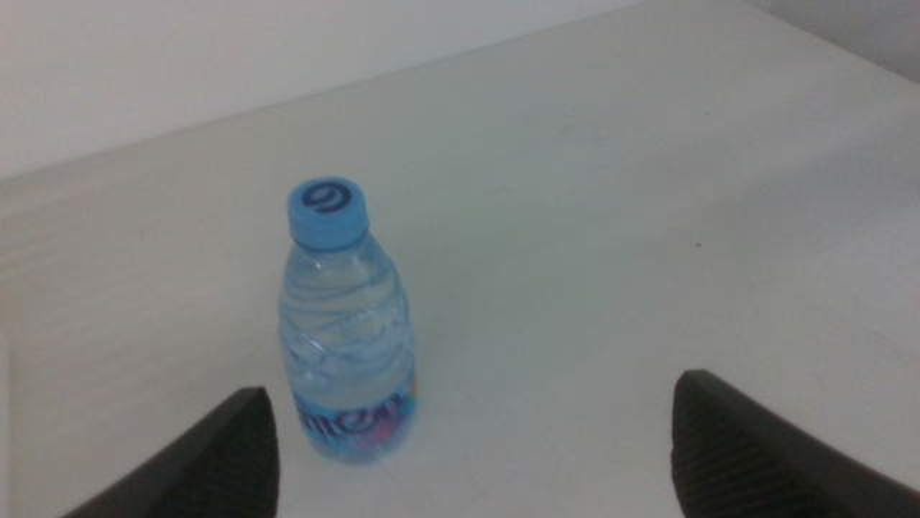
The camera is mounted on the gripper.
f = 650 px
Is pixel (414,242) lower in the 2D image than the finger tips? no
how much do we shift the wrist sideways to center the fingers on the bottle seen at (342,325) 57 mm to the left
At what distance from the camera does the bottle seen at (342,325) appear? 294 mm
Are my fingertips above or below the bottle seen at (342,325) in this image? below
